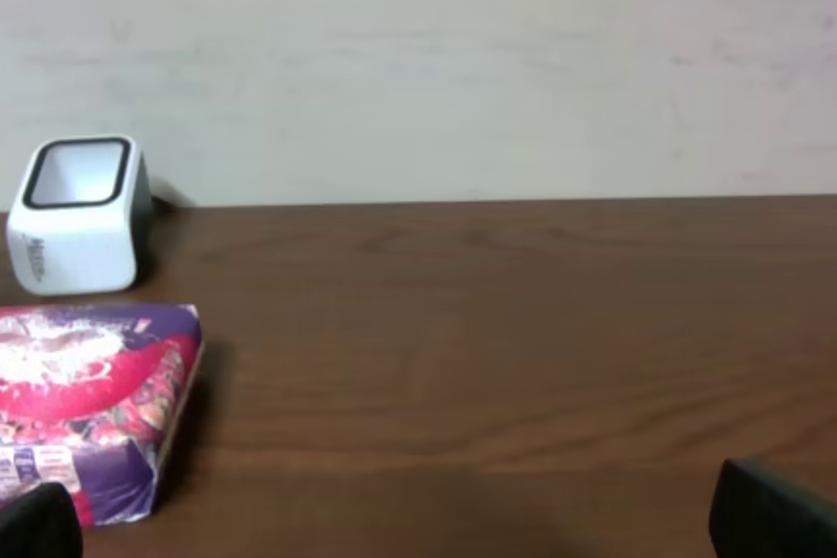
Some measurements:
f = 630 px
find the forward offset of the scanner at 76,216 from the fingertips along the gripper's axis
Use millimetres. 360 mm
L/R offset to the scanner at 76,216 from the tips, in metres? left: 0.220 m
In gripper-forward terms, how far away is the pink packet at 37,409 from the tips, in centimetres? 16.0 cm
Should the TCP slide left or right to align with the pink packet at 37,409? left
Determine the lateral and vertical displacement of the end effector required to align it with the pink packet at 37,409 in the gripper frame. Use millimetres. left: 153 mm, down: 89 mm
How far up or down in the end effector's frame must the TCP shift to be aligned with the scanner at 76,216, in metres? down: 0.061 m
